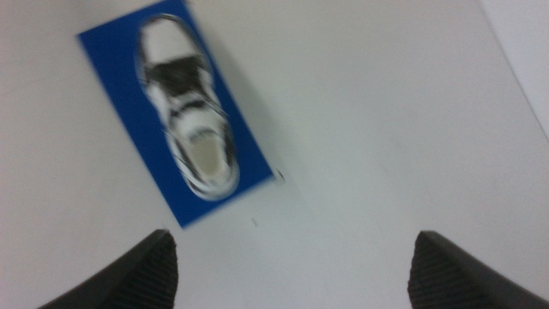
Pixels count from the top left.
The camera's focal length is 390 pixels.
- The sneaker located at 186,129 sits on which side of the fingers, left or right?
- Confirmed: left.
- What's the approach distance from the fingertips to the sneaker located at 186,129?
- About 18.8 cm along the axis.
